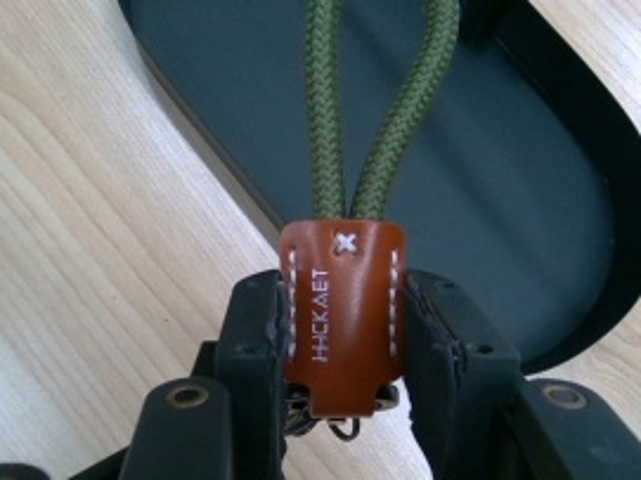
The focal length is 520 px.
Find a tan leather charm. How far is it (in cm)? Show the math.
Location: (339, 254)
Edges: (341, 221), (341, 417)
Size in the image = 417 - 221 = 196 px
Physical size ≈ 3.2 cm
Distance = focal length · physical size / size in the image = 520 · 3.2 / 196 = 8.5 cm
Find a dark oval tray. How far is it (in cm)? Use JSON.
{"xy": [523, 197], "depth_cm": 25.0}
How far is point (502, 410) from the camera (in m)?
0.073
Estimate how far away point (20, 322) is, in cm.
23.1
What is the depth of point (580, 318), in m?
0.242
